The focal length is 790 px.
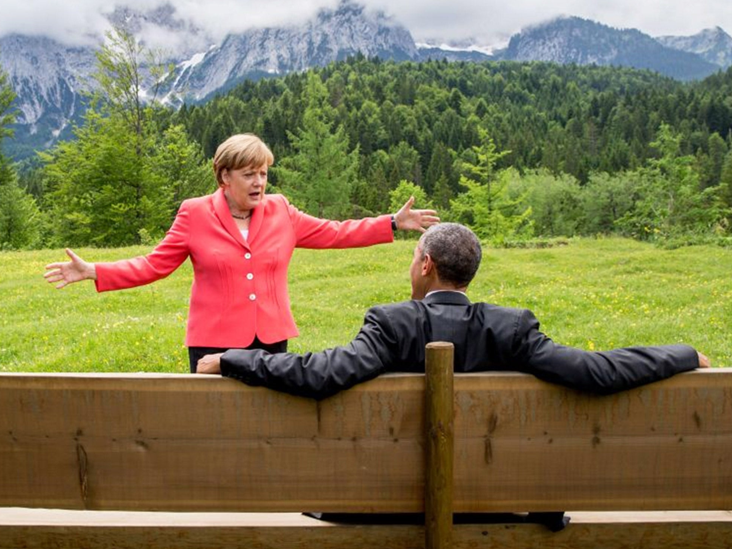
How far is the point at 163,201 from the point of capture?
1893 inches

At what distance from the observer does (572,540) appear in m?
2.92

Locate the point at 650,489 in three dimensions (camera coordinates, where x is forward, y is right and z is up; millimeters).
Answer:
(2817, 1011, -765)

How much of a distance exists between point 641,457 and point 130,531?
1863 millimetres

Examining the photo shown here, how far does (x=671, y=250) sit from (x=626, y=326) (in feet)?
41.0

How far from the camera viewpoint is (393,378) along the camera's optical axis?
2.77 m

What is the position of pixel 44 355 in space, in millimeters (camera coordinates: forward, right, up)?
(11604, -4682, -1184)

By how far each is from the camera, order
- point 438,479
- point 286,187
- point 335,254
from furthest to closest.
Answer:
point 286,187 > point 335,254 > point 438,479

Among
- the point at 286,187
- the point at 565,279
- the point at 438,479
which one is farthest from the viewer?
the point at 286,187

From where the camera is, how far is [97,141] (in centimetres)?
4537

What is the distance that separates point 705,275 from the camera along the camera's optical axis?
1952cm

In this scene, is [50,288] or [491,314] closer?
[491,314]

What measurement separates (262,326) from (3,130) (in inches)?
2257

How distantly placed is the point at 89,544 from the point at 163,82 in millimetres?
45140

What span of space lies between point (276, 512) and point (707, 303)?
1405 cm

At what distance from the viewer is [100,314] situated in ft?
51.1

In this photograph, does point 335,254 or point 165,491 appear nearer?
point 165,491

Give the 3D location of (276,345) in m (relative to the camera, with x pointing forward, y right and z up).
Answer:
(4.71, -0.53, -0.42)

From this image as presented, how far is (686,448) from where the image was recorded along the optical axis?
109 inches

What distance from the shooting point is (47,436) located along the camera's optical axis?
2.80m

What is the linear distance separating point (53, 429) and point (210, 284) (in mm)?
1874

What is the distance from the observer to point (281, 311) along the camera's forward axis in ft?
15.4

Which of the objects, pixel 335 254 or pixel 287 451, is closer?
pixel 287 451
